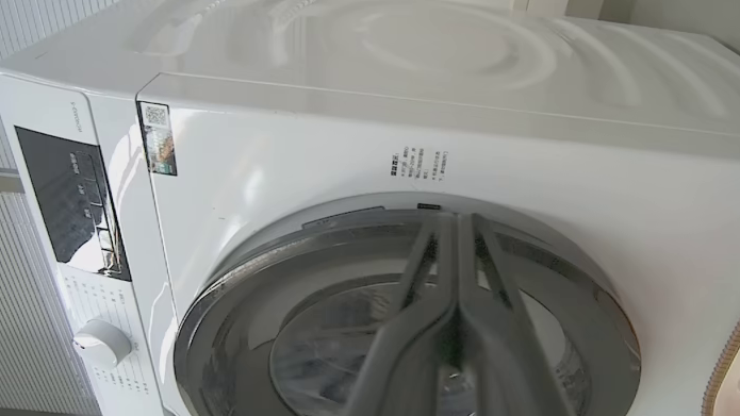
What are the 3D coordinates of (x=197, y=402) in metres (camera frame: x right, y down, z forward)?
(-0.182, 0.208, 0.588)

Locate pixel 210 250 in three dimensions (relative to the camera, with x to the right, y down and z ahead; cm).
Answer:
(-15.1, 4.1, 52.1)

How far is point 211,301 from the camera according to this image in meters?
0.51

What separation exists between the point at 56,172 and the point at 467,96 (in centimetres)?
37.2

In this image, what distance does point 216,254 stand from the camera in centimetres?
52.4

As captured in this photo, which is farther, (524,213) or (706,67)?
(706,67)

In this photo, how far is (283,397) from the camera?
2.101ft

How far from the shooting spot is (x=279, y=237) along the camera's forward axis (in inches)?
18.73

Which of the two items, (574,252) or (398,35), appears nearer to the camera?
(574,252)

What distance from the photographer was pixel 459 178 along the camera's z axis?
450mm

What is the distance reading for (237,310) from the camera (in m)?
0.52

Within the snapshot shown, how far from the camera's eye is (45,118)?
0.46m

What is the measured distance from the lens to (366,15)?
0.72m

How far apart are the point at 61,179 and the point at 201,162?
5.12 inches

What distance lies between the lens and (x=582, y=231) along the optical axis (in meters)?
0.47

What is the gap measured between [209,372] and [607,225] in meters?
0.43

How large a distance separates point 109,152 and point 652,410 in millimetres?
648

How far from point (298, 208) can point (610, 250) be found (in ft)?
0.98

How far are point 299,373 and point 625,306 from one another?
14.94 inches

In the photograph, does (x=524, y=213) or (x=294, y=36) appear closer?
(x=524, y=213)

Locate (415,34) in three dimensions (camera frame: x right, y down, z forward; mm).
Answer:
(58, -223, 661)
